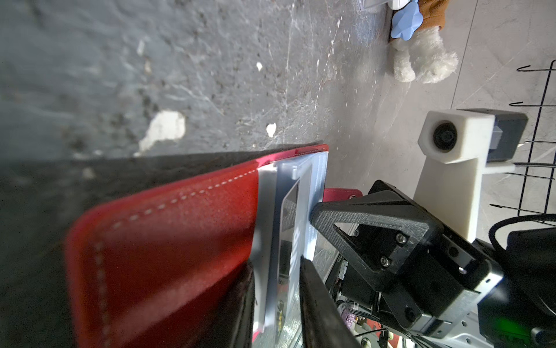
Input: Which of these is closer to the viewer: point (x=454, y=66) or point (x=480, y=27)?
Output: Point (x=454, y=66)
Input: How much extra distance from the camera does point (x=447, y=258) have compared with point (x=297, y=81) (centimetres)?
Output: Roughly 2.5 cm
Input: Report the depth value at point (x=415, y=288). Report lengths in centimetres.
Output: Roughly 14.1 cm
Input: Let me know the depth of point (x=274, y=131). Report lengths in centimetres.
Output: Roughly 9.8 cm
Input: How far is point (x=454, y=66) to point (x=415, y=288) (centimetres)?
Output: Roughly 46.6 cm
